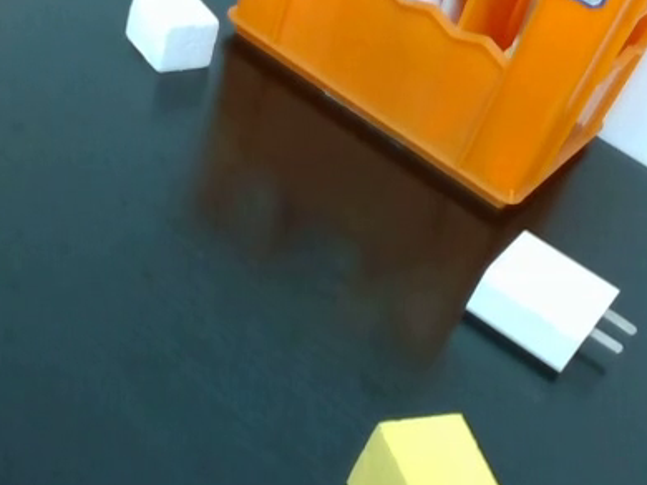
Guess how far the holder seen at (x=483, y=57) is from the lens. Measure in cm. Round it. 50
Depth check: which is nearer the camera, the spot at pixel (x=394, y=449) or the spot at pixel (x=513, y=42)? spot at pixel (x=394, y=449)
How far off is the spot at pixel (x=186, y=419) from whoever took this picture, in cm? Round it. 36
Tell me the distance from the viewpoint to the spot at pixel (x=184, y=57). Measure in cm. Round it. 54
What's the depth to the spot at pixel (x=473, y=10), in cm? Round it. 50
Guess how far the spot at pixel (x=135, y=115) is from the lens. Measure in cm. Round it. 50
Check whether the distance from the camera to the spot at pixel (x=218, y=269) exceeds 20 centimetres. Yes
